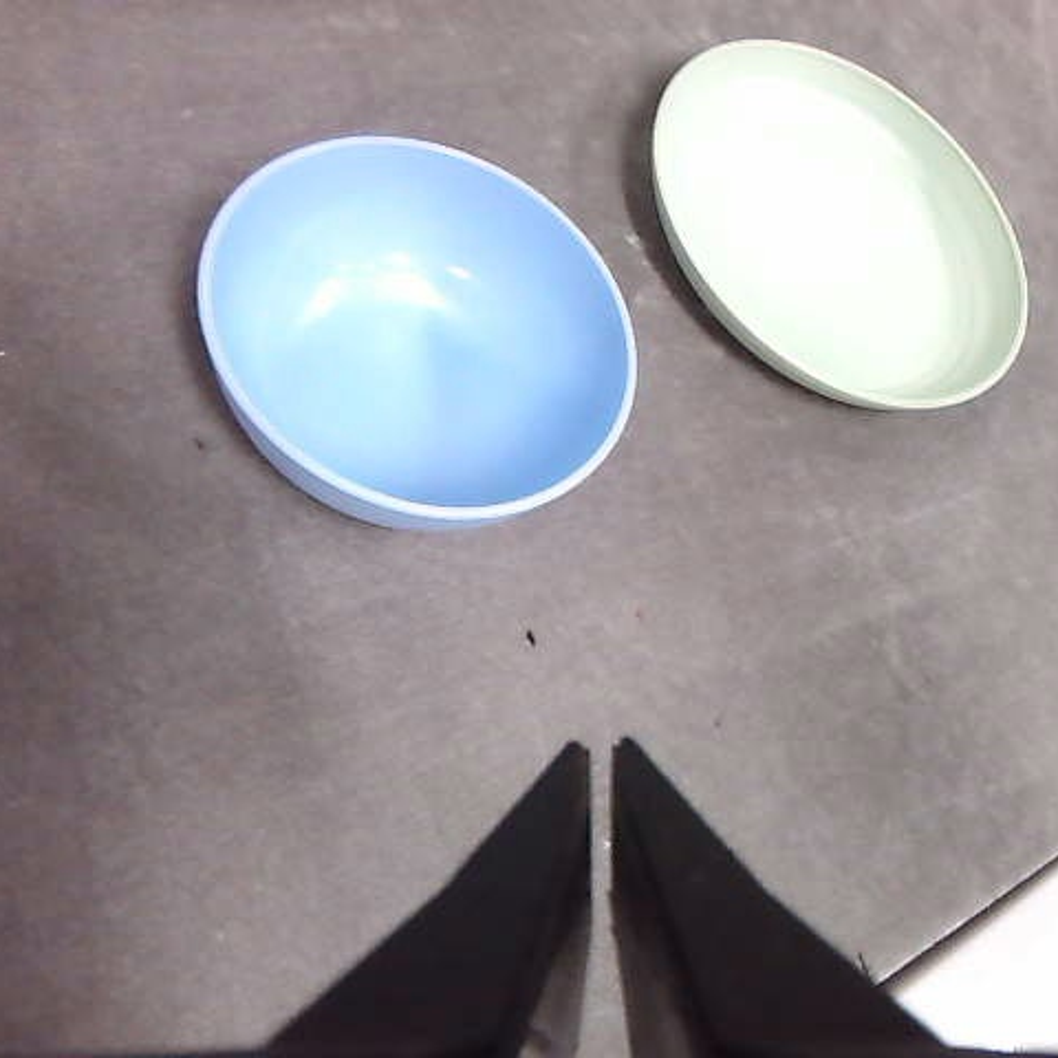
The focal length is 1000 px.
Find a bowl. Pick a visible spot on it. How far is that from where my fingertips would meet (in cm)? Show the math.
Where the fingertips would meet: at (610, 770), depth ≈ 12.3 cm
Bowl: at (415, 329), depth ≈ 35.8 cm
Forward = object depth − fingertip depth = 35.8 − 12.3 = 23.5 cm
Right of the fingertips ≈ -6.8 cm
Down from the fingertips ≈ -10.2 cm
Straight-line distance = √(forward² + right² + down²) = √(23.5² + (-6.8)² + (-10.2)²) = 26.5 cm
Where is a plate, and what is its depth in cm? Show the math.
Location: (840, 221)
Edge pixels: (677, 71), (992, 386)
Size in pixels = √((992 − 677)² + (386 − 71)²) = 445 px
True size ≈ 20.0 cm
Distance = focal length × true size / size in pixels = 1000 × 20.0 / 445 = 44.9 cm
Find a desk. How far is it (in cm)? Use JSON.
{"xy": [148, 730], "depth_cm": 28.4}
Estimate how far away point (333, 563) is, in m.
0.325
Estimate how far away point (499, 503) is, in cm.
31.4
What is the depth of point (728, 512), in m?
0.396
